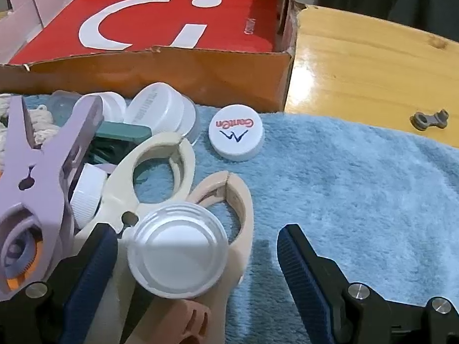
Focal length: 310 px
How far do you reckon the round white lid at (178, 256) is from the wooden table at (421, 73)? Say it as you would aloud. Answer: eleven inches
How far apart are the purple clip at (29, 192) and the cream clip at (148, 172) in real space, point to point? Say it as you would aloud. Answer: three inches
Wider than 1 inch? I mean the round white lid. Answer: yes
Which one's further back, the wooden table or the cardboard box? Answer: the wooden table
